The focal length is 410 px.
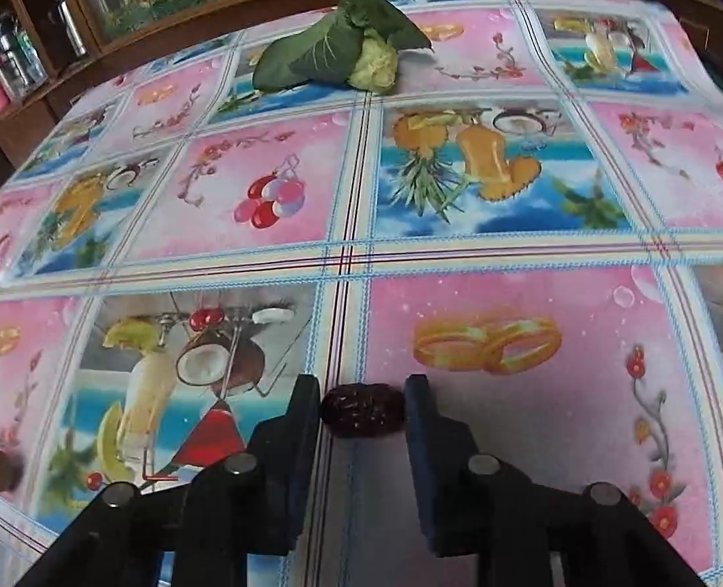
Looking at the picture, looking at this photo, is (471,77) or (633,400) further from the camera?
(471,77)

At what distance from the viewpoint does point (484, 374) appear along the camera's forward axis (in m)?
0.13

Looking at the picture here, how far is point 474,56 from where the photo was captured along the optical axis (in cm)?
28.4

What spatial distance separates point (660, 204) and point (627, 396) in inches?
4.39

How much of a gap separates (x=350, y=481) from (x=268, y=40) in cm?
39.6

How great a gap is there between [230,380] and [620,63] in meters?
0.38

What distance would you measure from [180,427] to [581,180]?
0.708 ft

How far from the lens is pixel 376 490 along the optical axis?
0.381 feet

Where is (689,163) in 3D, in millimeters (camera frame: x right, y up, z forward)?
(199, 77, 178)

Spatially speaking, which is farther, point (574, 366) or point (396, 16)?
point (396, 16)

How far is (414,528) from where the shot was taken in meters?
0.11

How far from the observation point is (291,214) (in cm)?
20.0

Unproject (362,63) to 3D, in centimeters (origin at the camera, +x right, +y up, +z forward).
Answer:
(0.1, 15.8, 25.0)

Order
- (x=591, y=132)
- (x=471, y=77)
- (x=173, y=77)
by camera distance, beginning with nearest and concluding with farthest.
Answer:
(x=591, y=132)
(x=471, y=77)
(x=173, y=77)

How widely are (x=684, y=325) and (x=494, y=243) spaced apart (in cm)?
9.1

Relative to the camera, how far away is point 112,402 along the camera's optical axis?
0.15 meters

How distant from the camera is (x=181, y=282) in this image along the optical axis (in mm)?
185

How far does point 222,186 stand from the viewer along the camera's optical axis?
0.749 feet

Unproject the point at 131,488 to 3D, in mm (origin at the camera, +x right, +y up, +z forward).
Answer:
(-47, -40, 67)

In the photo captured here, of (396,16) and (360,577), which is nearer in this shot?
(360,577)

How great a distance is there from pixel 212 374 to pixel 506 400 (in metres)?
0.11

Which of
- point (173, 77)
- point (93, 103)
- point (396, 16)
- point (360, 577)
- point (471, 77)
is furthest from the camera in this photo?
point (93, 103)

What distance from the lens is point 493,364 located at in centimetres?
13.4
